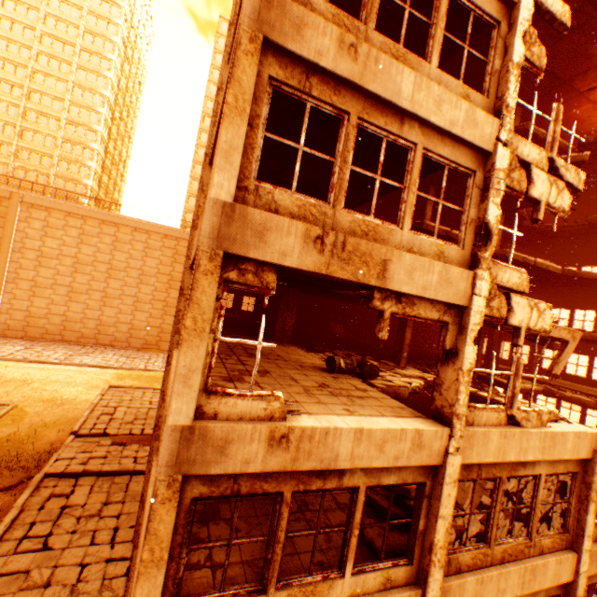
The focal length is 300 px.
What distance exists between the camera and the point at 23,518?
42.8ft

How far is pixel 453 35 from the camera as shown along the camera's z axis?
695 centimetres

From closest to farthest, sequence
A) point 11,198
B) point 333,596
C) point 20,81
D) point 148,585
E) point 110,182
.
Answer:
1. point 148,585
2. point 333,596
3. point 11,198
4. point 20,81
5. point 110,182

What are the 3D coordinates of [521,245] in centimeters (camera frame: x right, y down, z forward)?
(1549, -366, 2070)

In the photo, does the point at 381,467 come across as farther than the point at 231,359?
No

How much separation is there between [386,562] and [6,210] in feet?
173

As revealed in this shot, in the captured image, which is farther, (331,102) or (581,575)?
(581,575)

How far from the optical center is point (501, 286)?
6223 millimetres

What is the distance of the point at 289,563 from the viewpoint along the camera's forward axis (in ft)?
18.6

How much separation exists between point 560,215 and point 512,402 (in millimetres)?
4439

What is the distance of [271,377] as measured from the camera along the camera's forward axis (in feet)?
24.1

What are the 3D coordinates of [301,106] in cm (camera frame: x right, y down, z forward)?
(6, -371, 578)

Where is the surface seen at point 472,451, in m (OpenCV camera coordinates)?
(3.43, 3.01, 5.88)

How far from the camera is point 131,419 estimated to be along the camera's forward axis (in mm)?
23656

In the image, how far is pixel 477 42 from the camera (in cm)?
957

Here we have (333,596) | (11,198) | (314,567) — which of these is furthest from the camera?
(11,198)

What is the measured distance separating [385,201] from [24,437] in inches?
1085

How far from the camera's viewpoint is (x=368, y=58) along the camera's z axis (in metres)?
4.69

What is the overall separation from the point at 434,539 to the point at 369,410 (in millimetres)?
2473

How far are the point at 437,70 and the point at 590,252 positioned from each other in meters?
22.0

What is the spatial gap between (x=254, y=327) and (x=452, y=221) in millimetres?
14093

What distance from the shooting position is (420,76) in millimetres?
5062

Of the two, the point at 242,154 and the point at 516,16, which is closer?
the point at 242,154
